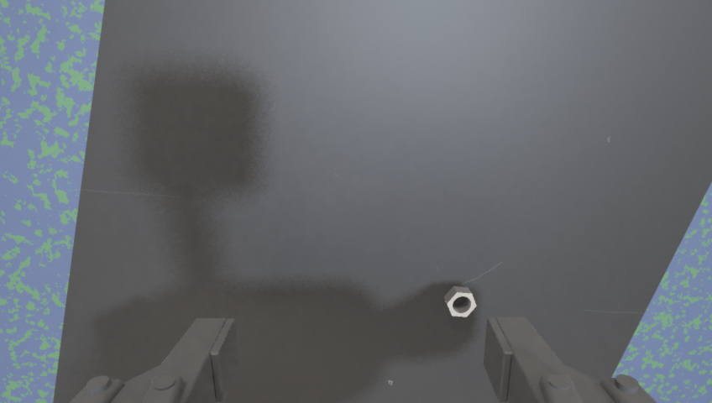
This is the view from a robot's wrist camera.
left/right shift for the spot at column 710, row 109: right by 0.12 metres
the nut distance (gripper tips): 0.05 metres
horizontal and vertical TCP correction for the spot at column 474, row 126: right by 0.04 metres, up by 0.06 metres
